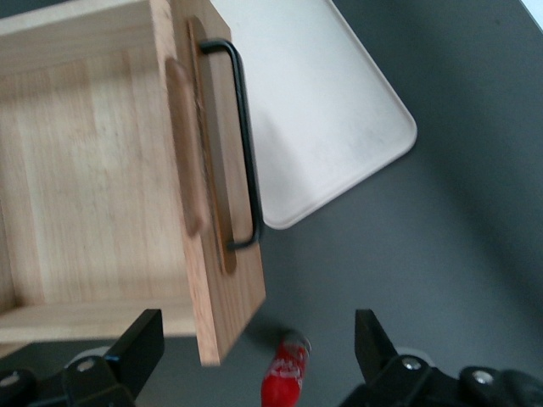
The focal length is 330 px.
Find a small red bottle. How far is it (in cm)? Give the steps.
Pixel: (283, 379)
Opposite edges: (269, 367), (304, 375)
Size in pixels = √((304 - 269)² + (375 - 367)²) = 36 px
Real size ≈ 5.1 cm
Depth = focal length × real size / size in pixels = 330 × 5.1 / 36 = 46.7 cm
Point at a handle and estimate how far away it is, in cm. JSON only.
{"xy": [209, 46], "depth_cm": 24.8}
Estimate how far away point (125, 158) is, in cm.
34.2
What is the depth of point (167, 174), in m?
0.334
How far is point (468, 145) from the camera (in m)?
0.458
